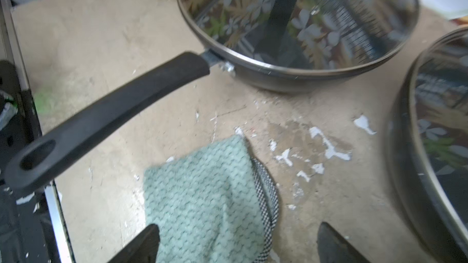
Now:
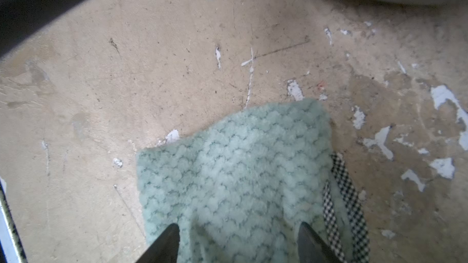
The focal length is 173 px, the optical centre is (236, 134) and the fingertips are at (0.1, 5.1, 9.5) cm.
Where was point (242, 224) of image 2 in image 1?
[205, 199]
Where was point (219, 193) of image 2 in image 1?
[194, 186]
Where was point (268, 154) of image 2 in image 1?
[217, 164]
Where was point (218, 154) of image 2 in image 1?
[193, 168]
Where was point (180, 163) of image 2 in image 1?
[168, 174]
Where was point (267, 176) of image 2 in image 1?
[218, 175]
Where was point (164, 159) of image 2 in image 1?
[160, 172]
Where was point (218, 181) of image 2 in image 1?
[193, 181]
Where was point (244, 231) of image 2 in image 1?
[206, 201]
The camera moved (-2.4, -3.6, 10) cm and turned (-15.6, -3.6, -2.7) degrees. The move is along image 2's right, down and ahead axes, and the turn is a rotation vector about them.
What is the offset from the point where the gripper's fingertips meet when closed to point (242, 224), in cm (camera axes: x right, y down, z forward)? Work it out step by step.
In image 1: (205, 199)
Lens distortion: small
Without the rotation = (205, 199) rotated by (15.6, 3.6, 2.7) degrees = (216, 148)
Disparity in y = 148 - 224 = -76 px
Pixels from centre = 148 - 134 = 14 px
Depth = (focal length · move down - pixels from centre · move ahead) / disparity = (173 · (-3.6) - 14 · 10) / (-76) = (-622.8 - 140) / (-76) = -762.8 / (-76) = 10.0 cm
Right of the camera ≈ 0.3 cm
Down from the camera ≈ 4.9 cm
Offset = (right, down, depth) - fingertips = (0.3, 4.9, 10.0) - (0.1, 5.1, 9.5) = (0.2, -0.2, 0.5) cm
Between the fingers? maybe
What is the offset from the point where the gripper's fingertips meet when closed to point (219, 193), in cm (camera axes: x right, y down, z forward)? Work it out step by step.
In image 1: (194, 186)
Lens distortion: small
Without the rotation = (194, 186) rotated by (15.6, 3.6, 2.7) degrees = (206, 135)
Disparity in y = 135 - 193 = -58 px
Pixels from centre = 135 - 134 = 1 px
Depth = (focal length · move down - pixels from centre · move ahead) / disparity = (173 · (-3.6) - 1 · 10) / (-58) = (-622.8 - 10) / (-58) = -632.8 / (-58) = 10.9 cm
Right of the camera ≈ -1.1 cm
Down from the camera ≈ 3.5 cm
Offset = (right, down, depth) - fingertips = (-1.1, 3.5, 10.9) - (0.1, 5.1, 9.5) = (-1.2, -1.6, 1.4) cm
Between the fingers? no
